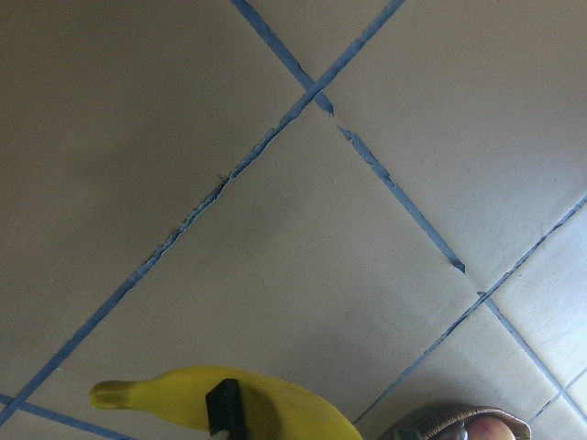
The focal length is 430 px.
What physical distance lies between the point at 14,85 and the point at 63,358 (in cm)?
24.2

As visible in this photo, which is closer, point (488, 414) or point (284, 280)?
point (284, 280)

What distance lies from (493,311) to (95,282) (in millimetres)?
521

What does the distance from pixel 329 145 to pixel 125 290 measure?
0.747ft

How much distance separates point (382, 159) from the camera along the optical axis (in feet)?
1.40

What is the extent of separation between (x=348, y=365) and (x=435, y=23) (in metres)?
0.40

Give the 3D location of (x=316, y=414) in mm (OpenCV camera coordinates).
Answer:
(9, 76, 169)

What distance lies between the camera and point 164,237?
376 mm

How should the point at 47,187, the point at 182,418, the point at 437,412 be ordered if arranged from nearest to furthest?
the point at 182,418 → the point at 47,187 → the point at 437,412

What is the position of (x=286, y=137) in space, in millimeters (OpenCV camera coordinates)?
(-6, -76, 377)

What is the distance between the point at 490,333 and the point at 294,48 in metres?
0.51

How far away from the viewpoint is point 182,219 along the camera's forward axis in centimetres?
37.5

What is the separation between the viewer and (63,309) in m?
0.37

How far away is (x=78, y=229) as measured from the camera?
34.5 cm

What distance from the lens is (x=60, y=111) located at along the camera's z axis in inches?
11.99

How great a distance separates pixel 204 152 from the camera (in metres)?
0.36

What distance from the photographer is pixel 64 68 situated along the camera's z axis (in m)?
0.29

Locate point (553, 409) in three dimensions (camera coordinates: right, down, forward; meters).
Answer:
(0.506, 0.365, 0.827)

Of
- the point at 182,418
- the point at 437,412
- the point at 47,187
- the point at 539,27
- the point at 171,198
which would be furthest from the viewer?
the point at 437,412

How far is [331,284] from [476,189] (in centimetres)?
20.1

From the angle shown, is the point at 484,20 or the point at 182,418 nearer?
the point at 182,418

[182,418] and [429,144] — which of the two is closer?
[182,418]

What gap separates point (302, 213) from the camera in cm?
41.8
